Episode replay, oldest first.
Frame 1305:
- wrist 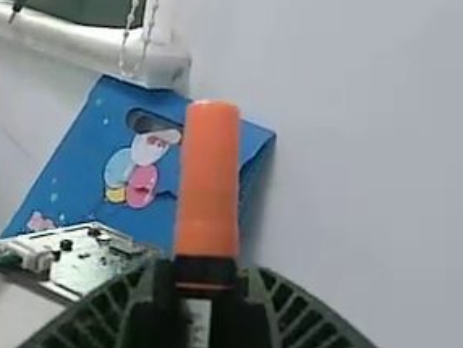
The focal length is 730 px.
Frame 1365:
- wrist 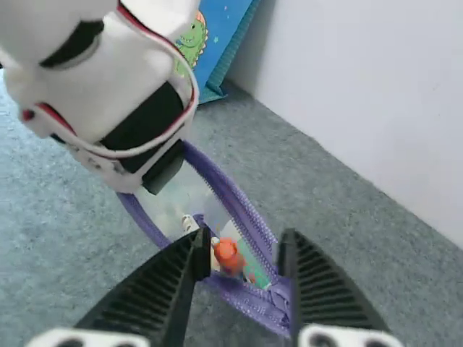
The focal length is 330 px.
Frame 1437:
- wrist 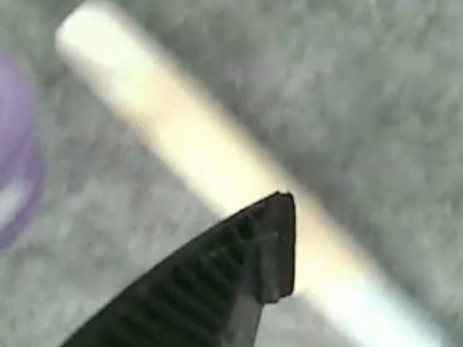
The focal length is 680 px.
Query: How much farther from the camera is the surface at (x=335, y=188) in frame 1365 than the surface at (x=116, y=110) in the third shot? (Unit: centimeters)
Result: 30.4 cm
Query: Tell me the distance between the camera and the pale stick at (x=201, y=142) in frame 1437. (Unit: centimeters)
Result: 13.0 cm
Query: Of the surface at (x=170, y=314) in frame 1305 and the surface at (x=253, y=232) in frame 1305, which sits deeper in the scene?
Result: the surface at (x=253, y=232) in frame 1305
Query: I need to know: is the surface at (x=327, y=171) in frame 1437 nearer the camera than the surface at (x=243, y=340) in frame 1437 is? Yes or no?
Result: no
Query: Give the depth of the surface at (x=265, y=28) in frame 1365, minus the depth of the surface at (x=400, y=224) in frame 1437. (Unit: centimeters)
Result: 35.2 cm
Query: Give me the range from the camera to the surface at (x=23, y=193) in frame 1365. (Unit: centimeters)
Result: 34.6 cm
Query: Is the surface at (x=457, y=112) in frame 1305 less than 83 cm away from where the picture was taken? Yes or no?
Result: yes
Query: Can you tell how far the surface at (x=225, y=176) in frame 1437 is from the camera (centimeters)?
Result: 13.2 cm
